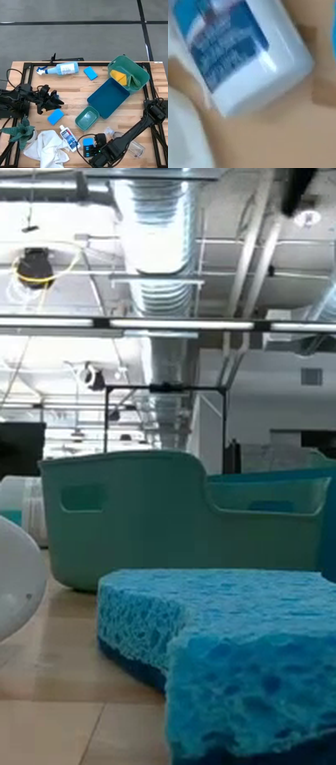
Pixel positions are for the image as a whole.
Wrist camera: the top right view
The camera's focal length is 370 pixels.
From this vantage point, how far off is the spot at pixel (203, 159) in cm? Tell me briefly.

It's roughly 25.6 cm from the lens.

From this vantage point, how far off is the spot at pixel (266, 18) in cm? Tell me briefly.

It's roughly 19.3 cm from the lens.

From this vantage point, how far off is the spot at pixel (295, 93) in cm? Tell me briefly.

It's roughly 22.1 cm from the lens.

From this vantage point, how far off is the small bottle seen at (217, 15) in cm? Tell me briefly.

It's roughly 20.3 cm from the lens.

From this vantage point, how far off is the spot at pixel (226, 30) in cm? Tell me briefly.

It's roughly 20.0 cm from the lens.

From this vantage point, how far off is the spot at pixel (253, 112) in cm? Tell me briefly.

It's roughly 24.2 cm from the lens.

